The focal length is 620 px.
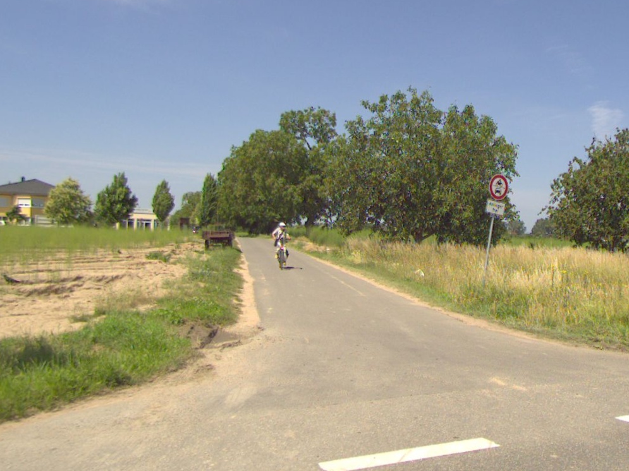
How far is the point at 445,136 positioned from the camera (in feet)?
105

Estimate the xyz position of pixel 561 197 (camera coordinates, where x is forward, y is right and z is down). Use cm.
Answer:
(3478, 1435, -214)

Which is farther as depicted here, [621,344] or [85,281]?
[85,281]

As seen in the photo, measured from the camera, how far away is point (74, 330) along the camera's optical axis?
354 inches

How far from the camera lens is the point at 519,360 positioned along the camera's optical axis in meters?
8.28

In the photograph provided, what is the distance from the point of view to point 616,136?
35502mm

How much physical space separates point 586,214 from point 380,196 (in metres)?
12.0

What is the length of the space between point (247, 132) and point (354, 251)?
147ft

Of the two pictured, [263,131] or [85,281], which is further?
[263,131]

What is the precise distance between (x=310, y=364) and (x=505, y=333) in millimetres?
4214

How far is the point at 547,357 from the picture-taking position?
8.64 metres

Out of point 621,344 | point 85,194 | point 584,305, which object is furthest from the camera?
point 85,194

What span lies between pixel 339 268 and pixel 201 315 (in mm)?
13721

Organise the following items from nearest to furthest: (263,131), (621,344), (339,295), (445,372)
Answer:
(445,372)
(621,344)
(339,295)
(263,131)

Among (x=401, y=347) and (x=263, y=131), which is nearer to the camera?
(x=401, y=347)

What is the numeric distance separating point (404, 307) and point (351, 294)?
2631 millimetres

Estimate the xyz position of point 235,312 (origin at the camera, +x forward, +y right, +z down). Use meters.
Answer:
(12.60, -1.53, 1.47)

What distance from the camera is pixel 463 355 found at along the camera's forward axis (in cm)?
860

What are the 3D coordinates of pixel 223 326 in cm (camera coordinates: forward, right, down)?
(1148, -161, 158)

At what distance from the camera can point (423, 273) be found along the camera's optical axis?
883 inches

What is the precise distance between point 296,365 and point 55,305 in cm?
626

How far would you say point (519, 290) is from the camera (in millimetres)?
13020

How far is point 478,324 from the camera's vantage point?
11559 millimetres
